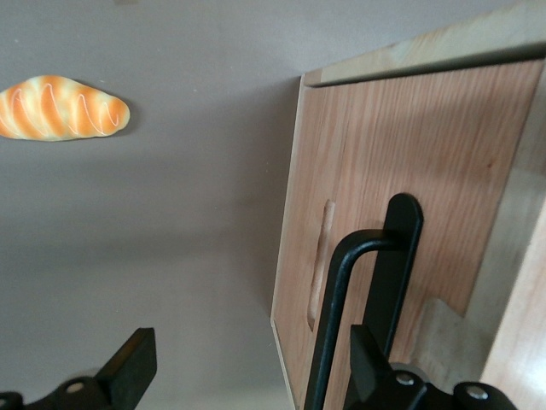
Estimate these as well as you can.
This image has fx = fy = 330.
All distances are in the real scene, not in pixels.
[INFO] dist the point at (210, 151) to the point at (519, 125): 33.1 cm
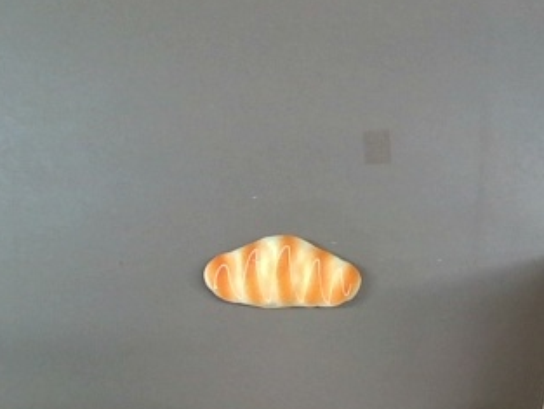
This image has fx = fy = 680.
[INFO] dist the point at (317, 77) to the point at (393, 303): 21.4 cm
